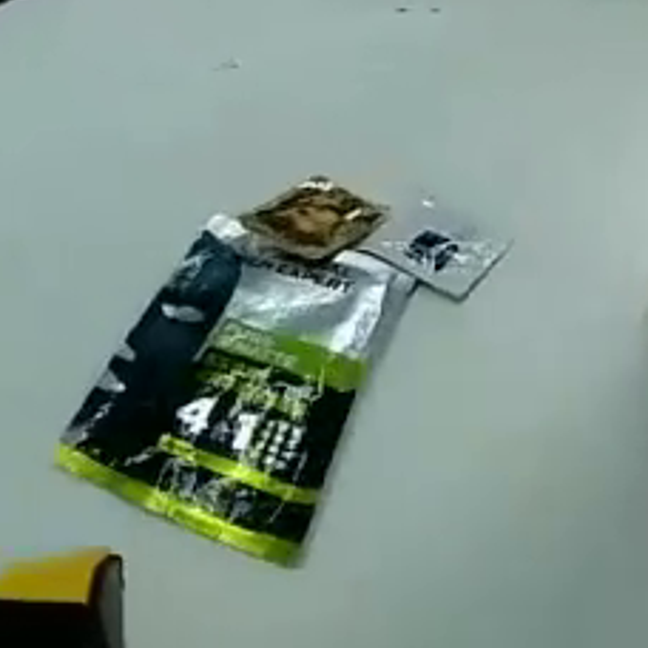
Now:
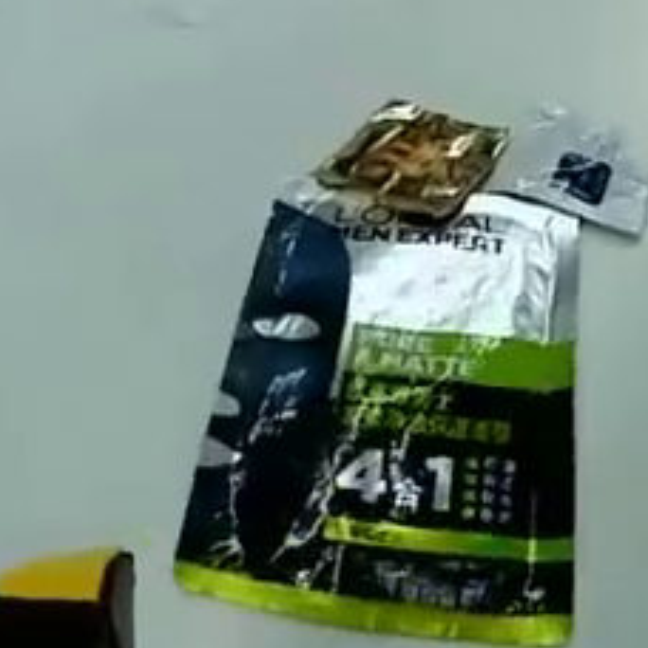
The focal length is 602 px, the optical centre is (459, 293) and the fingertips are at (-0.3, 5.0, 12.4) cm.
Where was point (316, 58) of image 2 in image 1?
[275, 134]
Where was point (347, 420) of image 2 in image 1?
[198, 377]
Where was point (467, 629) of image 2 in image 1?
[230, 536]
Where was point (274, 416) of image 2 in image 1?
[154, 366]
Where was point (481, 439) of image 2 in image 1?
[283, 409]
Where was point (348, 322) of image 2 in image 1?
[222, 316]
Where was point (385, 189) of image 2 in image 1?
[282, 235]
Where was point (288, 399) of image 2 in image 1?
[167, 357]
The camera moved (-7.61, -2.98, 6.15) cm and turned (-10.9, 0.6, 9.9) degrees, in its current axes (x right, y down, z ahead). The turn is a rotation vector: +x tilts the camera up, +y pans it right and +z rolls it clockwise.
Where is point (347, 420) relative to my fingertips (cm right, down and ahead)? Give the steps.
In image 1: (198, 377)
Lens distortion: too large to triangulate
Estimated depth ≈ 18.2 cm
Right of the camera ≈ -3.5 cm
Down from the camera ≈ 4.0 cm
From the fingertips = (right, down, depth) - fingertips = (-3.5, 4.0, 18.2) - (-0.3, 5.0, 12.4) = (-3.2, -1.0, 5.8) cm
Between the fingers? no
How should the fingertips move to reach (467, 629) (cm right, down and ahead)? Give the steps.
In image 1: (230, 536)
Lens distortion: too large to triangulate
Estimated depth ≈ 15.0 cm
Right of the camera ≈ 0.2 cm
Down from the camera ≈ 9.4 cm
From the fingertips = (right, down, depth) - fingertips = (0.2, 9.4, 15.0) - (-0.3, 5.0, 12.4) = (0.5, 4.4, 2.6) cm
Between the fingers? no
